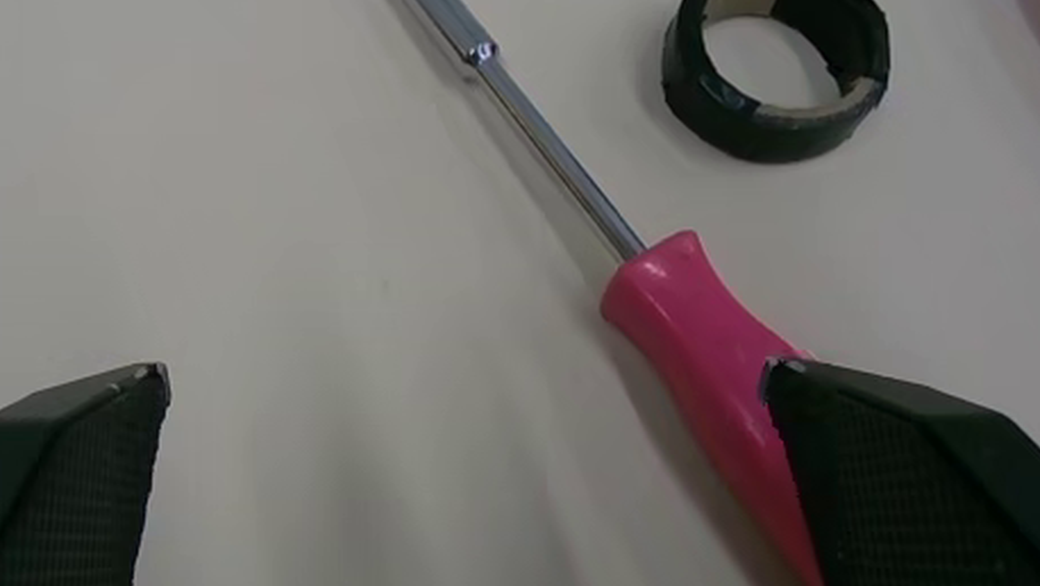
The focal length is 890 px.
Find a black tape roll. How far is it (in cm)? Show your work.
Pixel: (807, 1)
Endpoints: (680, 14), (871, 110)
Size in pixels = √((871 − 680)² + (110 − 14)²) = 214 px
True size ≈ 4.1 cm
Distance from the camera = focal length × true size ÷ size in pixels = 890 × 4.1 ÷ 214 = 17.1 cm
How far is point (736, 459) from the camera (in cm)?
13.9
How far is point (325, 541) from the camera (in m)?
0.156
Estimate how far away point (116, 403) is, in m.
0.087
